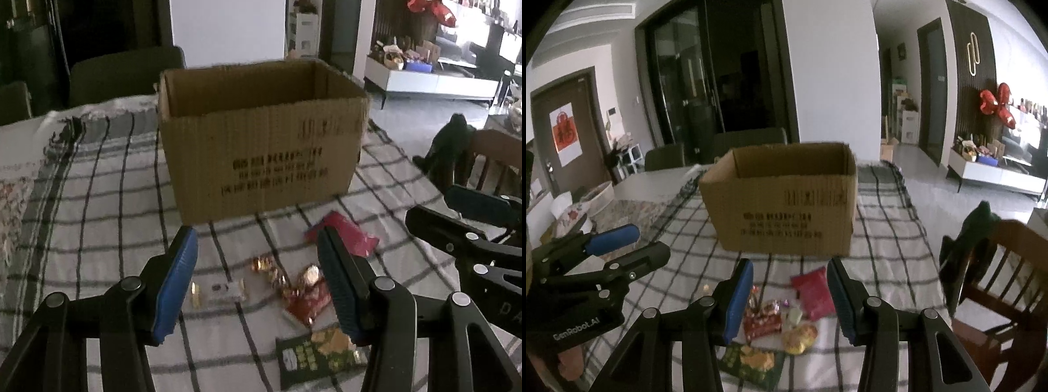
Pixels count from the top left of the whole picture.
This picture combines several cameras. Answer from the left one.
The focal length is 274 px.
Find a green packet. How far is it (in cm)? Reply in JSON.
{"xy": [316, 356], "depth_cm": 19.1}
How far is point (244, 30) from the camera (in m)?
1.303
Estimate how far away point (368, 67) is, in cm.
228.1
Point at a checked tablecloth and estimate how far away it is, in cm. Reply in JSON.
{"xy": [105, 216], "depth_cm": 33.3}
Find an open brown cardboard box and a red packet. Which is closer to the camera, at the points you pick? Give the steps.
Open brown cardboard box: at (261, 135), depth ≈ 26.8 cm
Red packet: at (307, 302), depth ≈ 23.1 cm
Depths: 23.1 < 26.8
Closer: red packet
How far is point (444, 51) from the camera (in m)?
2.259
